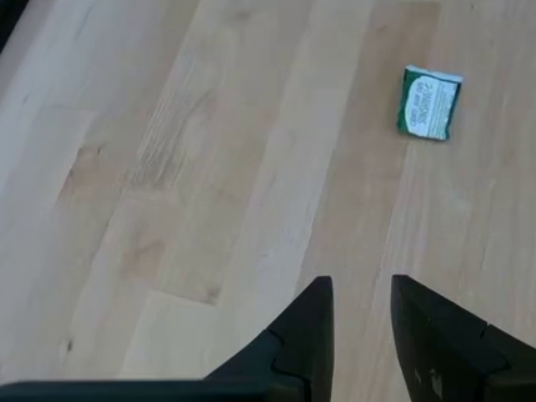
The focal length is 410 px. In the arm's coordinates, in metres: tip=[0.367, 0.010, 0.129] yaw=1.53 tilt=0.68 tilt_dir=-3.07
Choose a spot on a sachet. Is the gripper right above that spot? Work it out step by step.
Sachet: at (430, 104)
Where the gripper would land: (360, 323)
Gap right in the picture ≈ 0.051 m
Gap up in the picture ≈ 0.140 m
Picture right, in the arm's axes = (cos(yaw), sin(yaw)) = (cos(1.53), sin(1.53)) = (0.041, 0.999)
Picture up, in the arm's axes = (-sin(yaw), cos(yaw)) = (-0.999, 0.041)
Move = gap right × picture right + gap up × picture up = 0.051 × (0.041, 0.999) + 0.140 × (-0.999, 0.041) = (-0.138, 0.057) m
Target = tip + move = (0.367, 0.010) + (-0.138, 0.057) = (0.229, 0.067) m
Distance to move = √((-0.138)² + 0.057²) = 0.149 m
Lined up (within 0.02 m)? 0.149 ≥ 0.02, so no
